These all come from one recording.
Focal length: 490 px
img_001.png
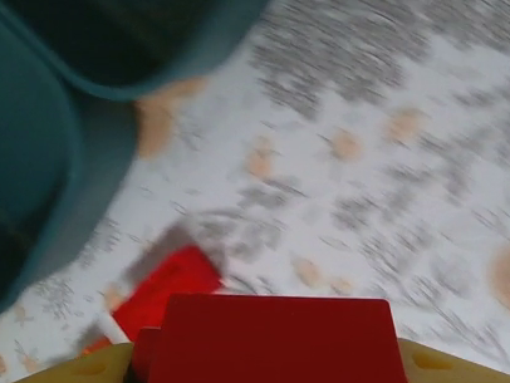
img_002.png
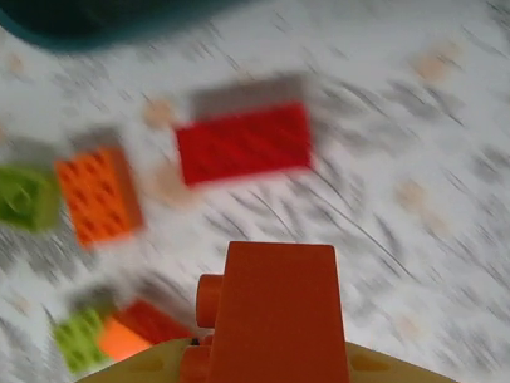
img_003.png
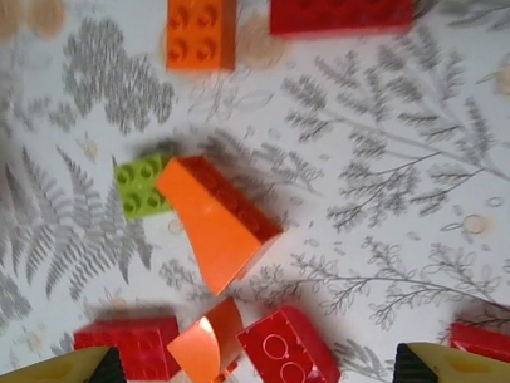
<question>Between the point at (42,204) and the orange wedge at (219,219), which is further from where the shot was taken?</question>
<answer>the point at (42,204)</answer>
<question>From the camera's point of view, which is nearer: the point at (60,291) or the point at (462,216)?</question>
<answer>the point at (462,216)</answer>
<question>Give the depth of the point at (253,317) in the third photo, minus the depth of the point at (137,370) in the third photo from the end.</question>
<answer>7.9 in</answer>
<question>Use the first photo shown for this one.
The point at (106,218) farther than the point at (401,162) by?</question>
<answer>around 3.1 in</answer>
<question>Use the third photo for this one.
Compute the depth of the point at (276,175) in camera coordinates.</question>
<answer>around 10.3 in</answer>
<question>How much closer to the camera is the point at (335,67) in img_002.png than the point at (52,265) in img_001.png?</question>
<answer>1.5 in</answer>
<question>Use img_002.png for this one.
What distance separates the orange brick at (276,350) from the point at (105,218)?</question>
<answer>around 7.9 in</answer>
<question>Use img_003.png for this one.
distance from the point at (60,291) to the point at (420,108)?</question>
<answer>around 9.9 in</answer>
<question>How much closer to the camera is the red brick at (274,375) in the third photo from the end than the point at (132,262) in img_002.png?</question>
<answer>8.3 in</answer>
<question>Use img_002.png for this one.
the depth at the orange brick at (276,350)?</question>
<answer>around 2.7 in</answer>
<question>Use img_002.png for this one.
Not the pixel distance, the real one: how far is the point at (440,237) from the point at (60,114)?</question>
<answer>around 8.3 in</answer>
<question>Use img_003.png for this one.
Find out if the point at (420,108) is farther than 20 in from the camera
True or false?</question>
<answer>false</answer>
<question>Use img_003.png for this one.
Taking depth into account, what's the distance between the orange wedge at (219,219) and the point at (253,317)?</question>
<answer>around 2.7 in</answer>
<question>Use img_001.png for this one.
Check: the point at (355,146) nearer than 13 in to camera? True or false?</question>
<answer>true</answer>
